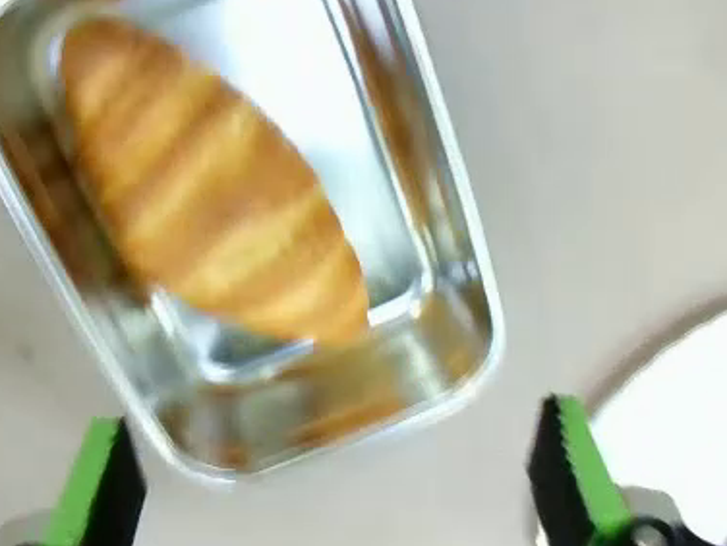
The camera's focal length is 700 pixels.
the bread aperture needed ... 6.7 centimeters
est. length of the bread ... 12.9 centimeters
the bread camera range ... 21.3 centimeters
